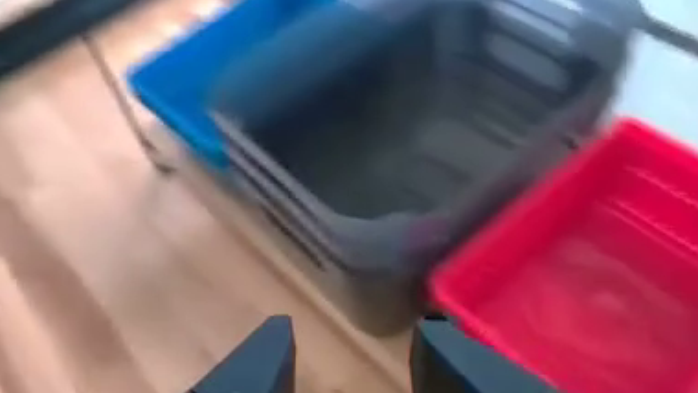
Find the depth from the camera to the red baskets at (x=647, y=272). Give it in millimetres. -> around 347 millimetres
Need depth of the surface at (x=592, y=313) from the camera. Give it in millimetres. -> around 343 millimetres
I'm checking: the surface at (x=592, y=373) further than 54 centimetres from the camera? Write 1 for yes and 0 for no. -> 0
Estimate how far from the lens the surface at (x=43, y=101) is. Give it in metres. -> around 0.578 metres
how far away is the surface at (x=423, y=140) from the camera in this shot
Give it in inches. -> around 18.1 inches
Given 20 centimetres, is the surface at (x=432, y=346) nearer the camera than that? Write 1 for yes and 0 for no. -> 1
